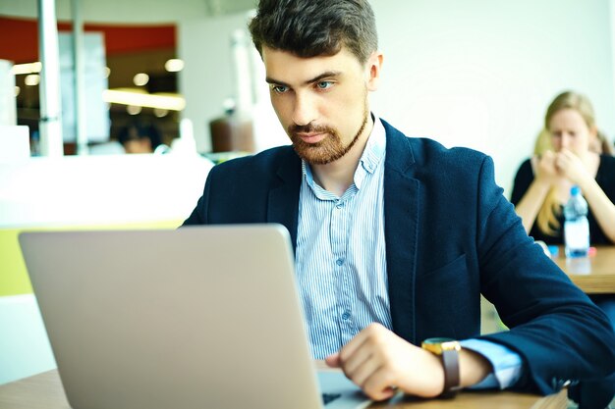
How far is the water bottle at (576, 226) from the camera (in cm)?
301.0
